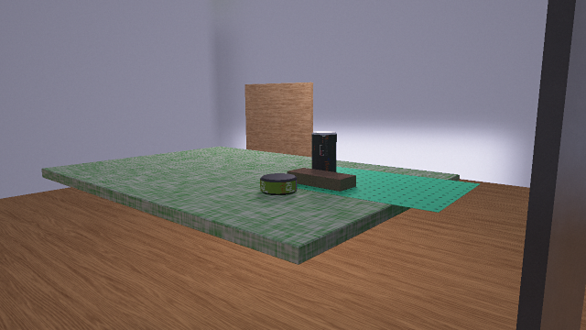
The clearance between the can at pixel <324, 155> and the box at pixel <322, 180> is 1 cm.
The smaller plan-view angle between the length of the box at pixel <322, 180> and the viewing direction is 49°.
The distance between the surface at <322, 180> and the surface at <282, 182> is 11 cm.
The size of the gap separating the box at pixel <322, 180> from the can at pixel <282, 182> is 4 cm.
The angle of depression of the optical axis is 10°.
